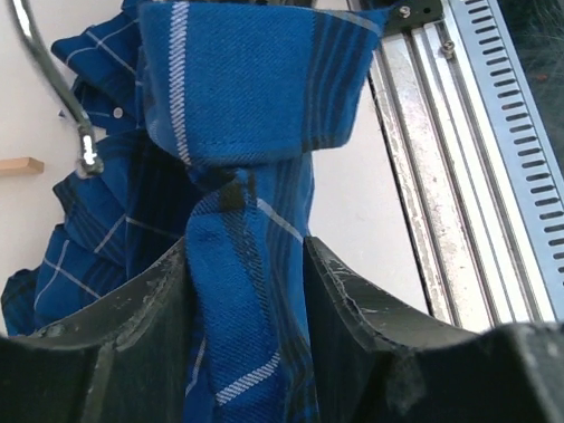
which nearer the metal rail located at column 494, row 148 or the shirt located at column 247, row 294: The shirt.
